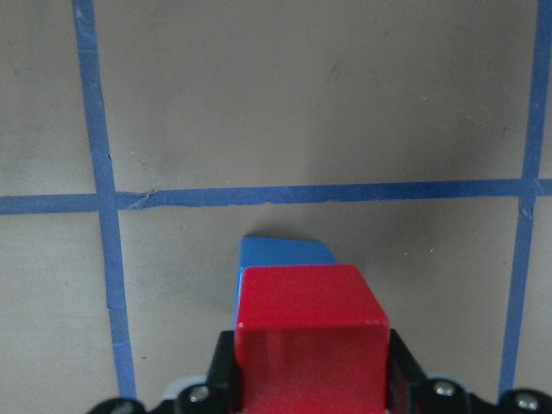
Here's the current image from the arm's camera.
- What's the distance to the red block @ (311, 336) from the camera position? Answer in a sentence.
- The red block @ (311, 336) lies at roughly 0.125 m from the camera.
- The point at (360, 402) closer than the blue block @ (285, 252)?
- yes
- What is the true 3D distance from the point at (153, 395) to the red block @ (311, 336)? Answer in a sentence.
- A straight line from the point at (153, 395) to the red block @ (311, 336) would be 0.162 m long.
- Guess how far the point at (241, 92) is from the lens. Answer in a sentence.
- Looking through the camera, the point at (241, 92) is about 0.207 m away.
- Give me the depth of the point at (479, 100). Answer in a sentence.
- From where the picture was taken, the point at (479, 100) is about 0.216 m away.
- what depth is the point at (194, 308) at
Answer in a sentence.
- Relative to the camera, the point at (194, 308) sits at a depth of 0.231 m.
